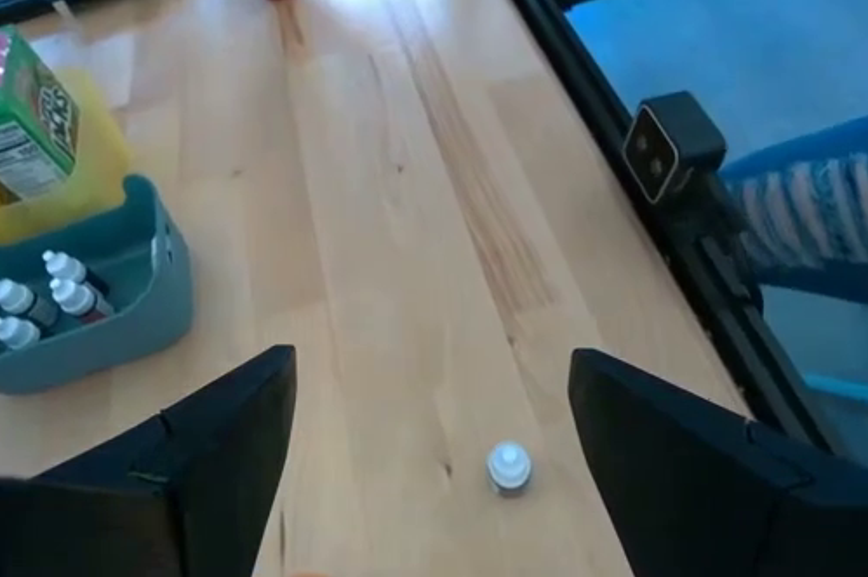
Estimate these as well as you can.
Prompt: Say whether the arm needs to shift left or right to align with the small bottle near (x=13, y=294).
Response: left

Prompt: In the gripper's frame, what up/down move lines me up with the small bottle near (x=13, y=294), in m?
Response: down: 0.074 m

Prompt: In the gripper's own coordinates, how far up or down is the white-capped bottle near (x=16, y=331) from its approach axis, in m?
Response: down: 0.087 m

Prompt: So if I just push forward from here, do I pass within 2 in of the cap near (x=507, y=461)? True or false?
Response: false

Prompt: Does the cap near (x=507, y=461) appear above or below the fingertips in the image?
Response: below

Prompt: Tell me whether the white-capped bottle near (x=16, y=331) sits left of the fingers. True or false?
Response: true

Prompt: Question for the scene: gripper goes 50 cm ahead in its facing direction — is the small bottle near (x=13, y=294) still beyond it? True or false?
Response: false

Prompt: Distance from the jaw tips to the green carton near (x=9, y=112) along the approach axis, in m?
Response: 0.229 m

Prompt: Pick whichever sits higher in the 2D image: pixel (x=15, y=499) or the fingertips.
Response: the fingertips

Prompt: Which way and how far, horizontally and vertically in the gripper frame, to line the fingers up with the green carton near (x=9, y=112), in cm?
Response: left: 21.9 cm, up: 3.3 cm

